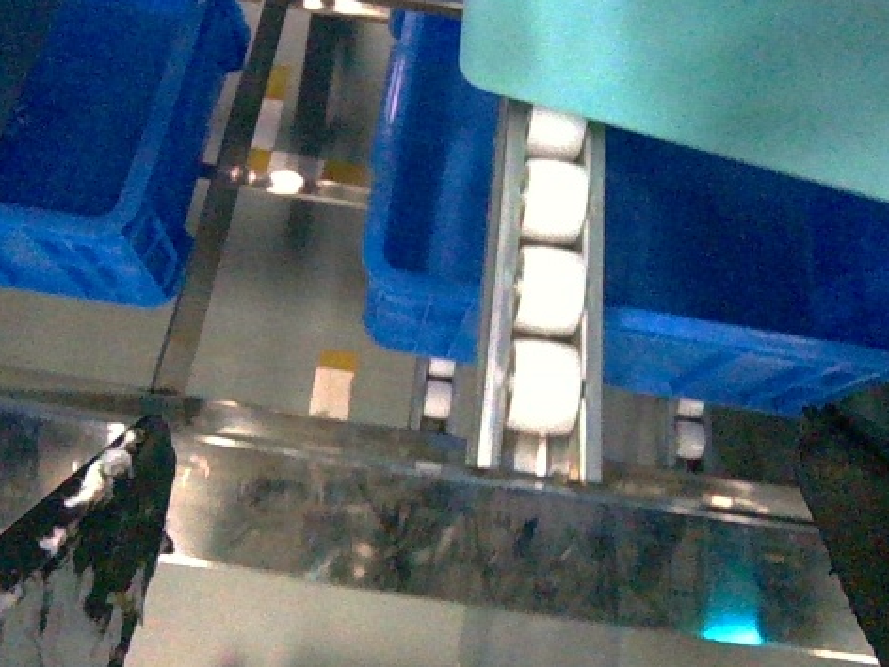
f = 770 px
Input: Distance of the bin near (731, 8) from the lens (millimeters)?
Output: 216 millimeters
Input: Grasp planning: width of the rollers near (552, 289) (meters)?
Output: 0.023 meters
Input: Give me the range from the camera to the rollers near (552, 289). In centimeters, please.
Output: 26.5 centimeters
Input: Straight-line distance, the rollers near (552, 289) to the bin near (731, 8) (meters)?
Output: 0.104 meters
